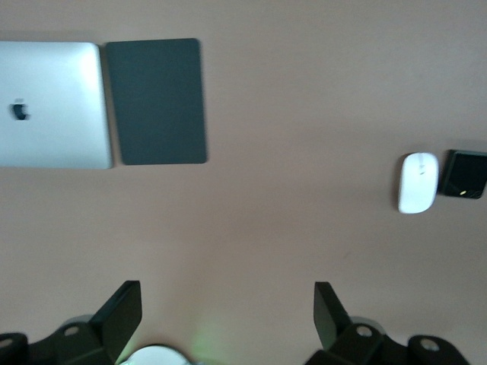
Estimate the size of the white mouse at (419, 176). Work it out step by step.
Physical size ≈ 11.0 cm
Edges: (415, 213), (422, 153)
Size in pixels = √((422 - 415)² + (213 - 153)²) = 60 px
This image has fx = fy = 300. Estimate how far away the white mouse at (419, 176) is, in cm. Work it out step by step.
Distance = focal length × physical size / size in pixels = 300 × 11.0 / 60 = 55.0 cm
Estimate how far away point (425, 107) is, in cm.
49.7
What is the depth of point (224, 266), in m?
0.597
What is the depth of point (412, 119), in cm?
50.3
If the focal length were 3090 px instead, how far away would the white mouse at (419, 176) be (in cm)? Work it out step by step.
Distance = focal length × physical size / size in pixels = 3090 × 11.0 / 60 = 566.5 cm
